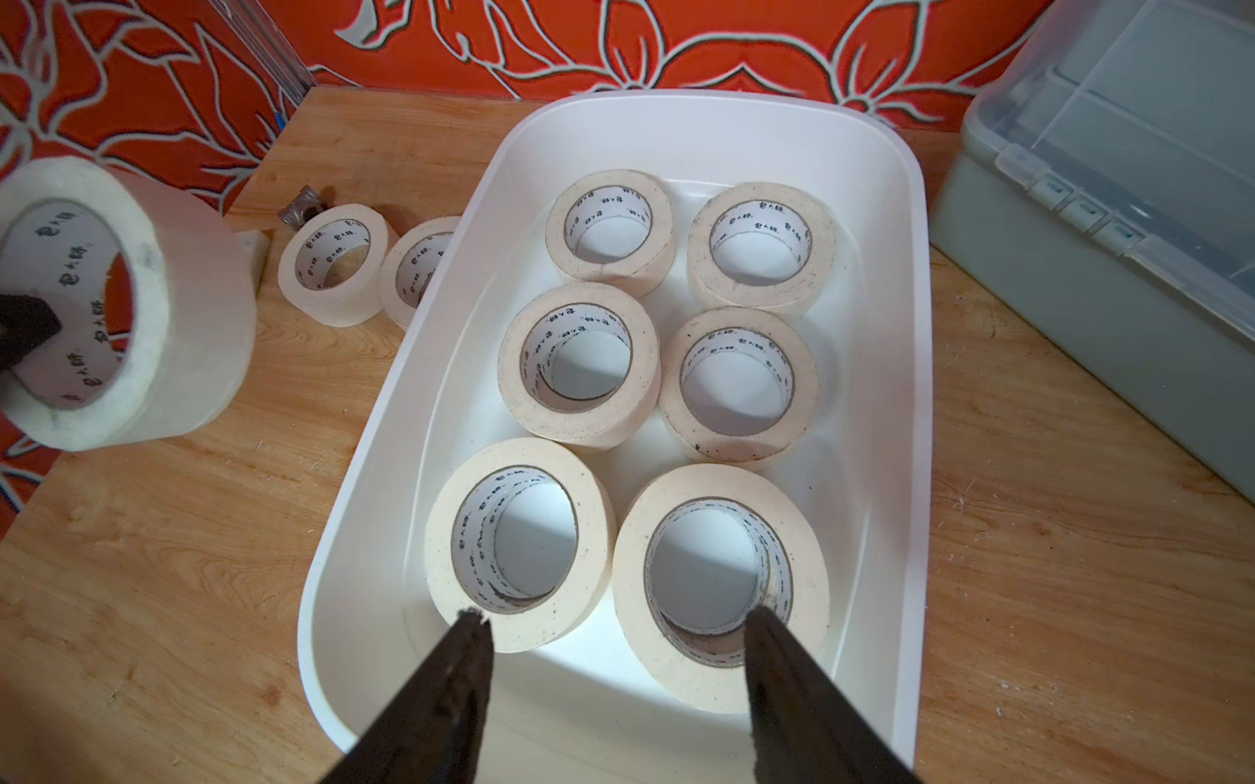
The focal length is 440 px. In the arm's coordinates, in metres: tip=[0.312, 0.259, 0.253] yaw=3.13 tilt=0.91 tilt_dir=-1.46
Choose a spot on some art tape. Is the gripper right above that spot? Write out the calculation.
Art tape: pixel (468, 581)
Spot straight below the gripper: (663, 617)
Offset right in the picture ~ -0.119 m
Offset up in the picture ~ 0.018 m
Picture right, in the arm's axes = (cos(yaw), sin(yaw)) = (cos(3.13), sin(3.13)) = (-1.000, 0.012)
Picture up, in the arm's axes = (-sin(yaw), cos(yaw)) = (-0.012, -1.000)
Move = offset right * picture right + offset up * picture up = -0.119 * (-1.000, 0.012) + 0.018 * (-0.012, -1.000) = (0.119, -0.019) m
New position = tip + move = (0.312, 0.259) + (0.119, -0.019) = (0.431, 0.240) m
Length of the move = sqrt(0.119**2 + (-0.019)**2) = 0.121 m
Lined up (within 0.02 m)? 0.121 >= 0.02, so no
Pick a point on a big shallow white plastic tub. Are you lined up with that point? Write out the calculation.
Big shallow white plastic tub: pixel (585, 720)
Spot straight below the gripper: (663, 617)
Offset right in the picture ~ -0.055 m
Offset up in the picture ~ -0.058 m
Picture right, in the arm's axes = (cos(yaw), sin(yaw)) = (cos(3.13), sin(3.13)) = (-1.000, 0.012)
Picture up, in the arm's axes = (-sin(yaw), cos(yaw)) = (-0.012, -1.000)
Move = offset right * picture right + offset up * picture up = -0.055 * (-1.000, 0.012) + (-0.058) * (-0.012, -1.000) = (0.056, 0.057) m
New position = tip + move = (0.312, 0.259) + (0.056, 0.057) = (0.368, 0.316) m
Length of the move = sqrt(0.056**2 + 0.057**2) = 0.080 m
Lined up (within 0.02 m)? 0.080 >= 0.02, so no
